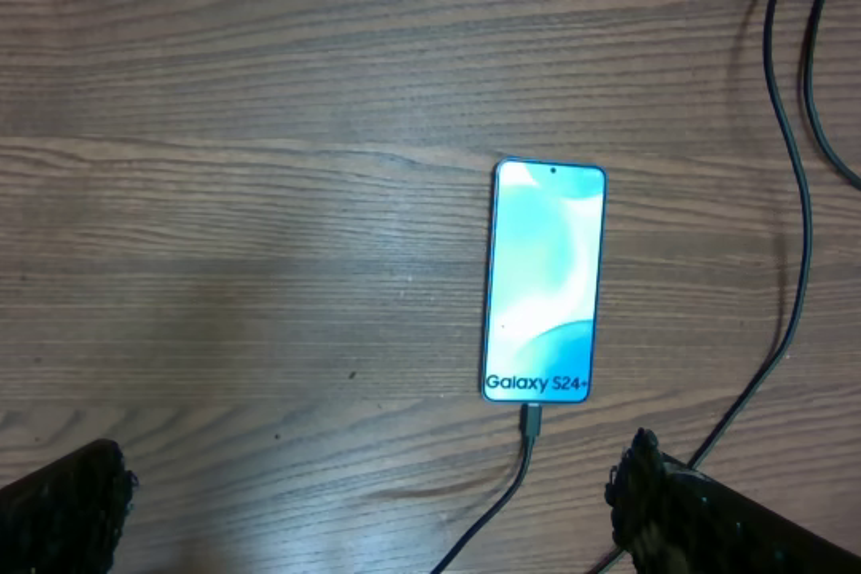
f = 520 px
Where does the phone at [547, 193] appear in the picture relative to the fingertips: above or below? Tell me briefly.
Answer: In the picture, the phone at [547, 193] is above the fingertips.
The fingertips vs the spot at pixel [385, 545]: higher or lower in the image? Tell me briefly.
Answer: In the image, the fingertips appear higher than the spot at pixel [385, 545].
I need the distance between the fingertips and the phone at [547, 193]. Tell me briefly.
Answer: Around 0.279 meters, I'd say.
